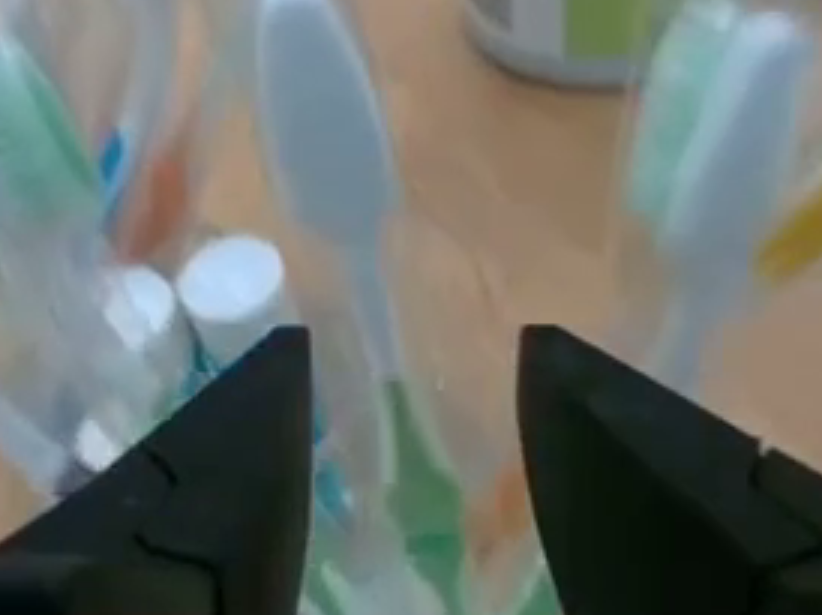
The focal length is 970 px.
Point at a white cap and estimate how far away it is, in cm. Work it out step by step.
Position in the image: (232, 283)
Edges: (191, 317), (282, 271)
Size in the image = √((282 − 191)² + (317 − 271)²) = 102 px
Physical size ≈ 2.1 cm
Depth = focal length × physical size ÷ size in the image = 970 × 2.1 ÷ 102 = 20.0 cm
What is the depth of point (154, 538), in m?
0.060
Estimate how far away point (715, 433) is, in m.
0.077
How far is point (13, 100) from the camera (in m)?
0.133
